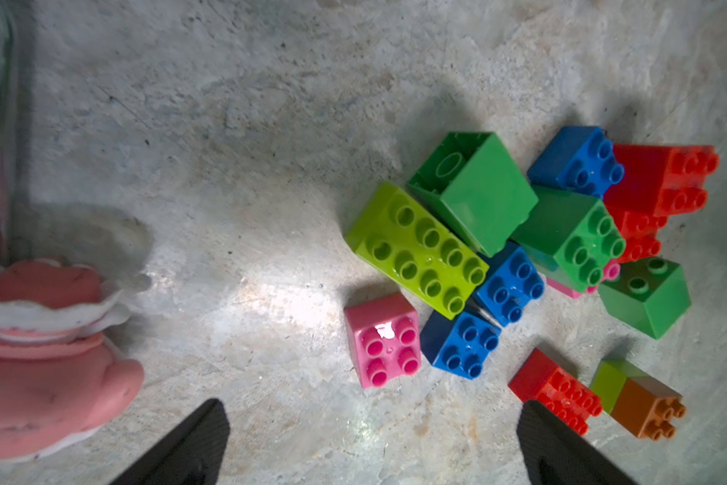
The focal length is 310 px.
<question>How far must the end effector move forward until its tips are level with the pink toy at pixel (382, 321)? Roughly is fine.</question>
<answer>roughly 0.04m</answer>
